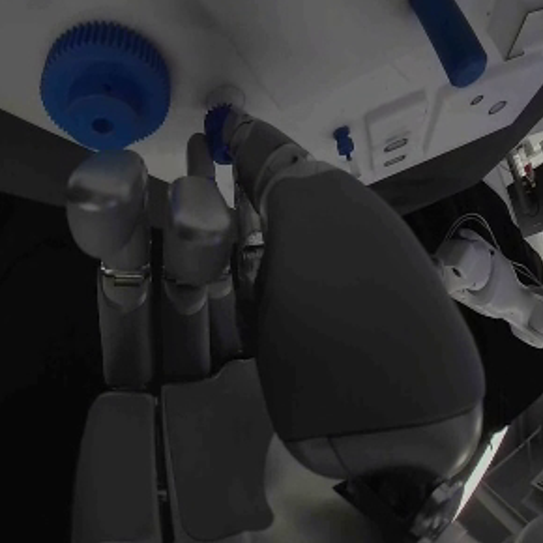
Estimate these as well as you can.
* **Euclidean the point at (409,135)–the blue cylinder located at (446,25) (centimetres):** 15.4
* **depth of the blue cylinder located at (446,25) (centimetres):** 5.5
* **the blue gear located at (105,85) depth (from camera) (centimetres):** 7.5
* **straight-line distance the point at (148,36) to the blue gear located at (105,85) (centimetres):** 2.4
